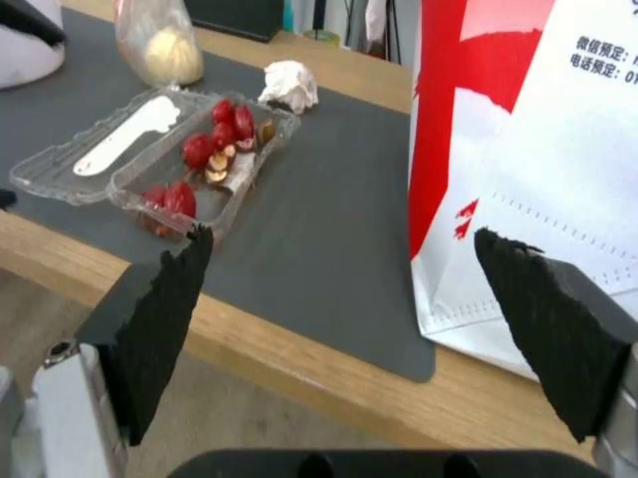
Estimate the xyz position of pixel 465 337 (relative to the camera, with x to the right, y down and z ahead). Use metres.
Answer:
(0.104, 0.053, 0.230)

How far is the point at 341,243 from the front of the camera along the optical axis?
0.991ft

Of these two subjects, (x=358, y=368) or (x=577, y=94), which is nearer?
(x=577, y=94)

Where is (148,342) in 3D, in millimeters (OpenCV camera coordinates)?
(-42, 19, 79)

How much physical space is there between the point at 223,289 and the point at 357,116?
0.32 m

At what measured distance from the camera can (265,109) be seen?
15.19 inches

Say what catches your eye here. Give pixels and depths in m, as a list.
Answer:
- tray [166,160]: 0.318 m
- bag [545,166]: 0.174 m

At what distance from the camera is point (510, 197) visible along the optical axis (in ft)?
0.61

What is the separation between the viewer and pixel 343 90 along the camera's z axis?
55.0cm

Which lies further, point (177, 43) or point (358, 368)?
point (177, 43)

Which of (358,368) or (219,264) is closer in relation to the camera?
(358,368)

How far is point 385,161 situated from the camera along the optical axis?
0.42 m

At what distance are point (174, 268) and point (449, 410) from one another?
0.19 m

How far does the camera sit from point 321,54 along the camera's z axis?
0.67 m

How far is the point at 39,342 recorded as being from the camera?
994 millimetres

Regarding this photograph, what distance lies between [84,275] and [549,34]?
31.0 centimetres

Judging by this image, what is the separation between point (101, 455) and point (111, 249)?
0.24m

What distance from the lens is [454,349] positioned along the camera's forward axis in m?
0.24
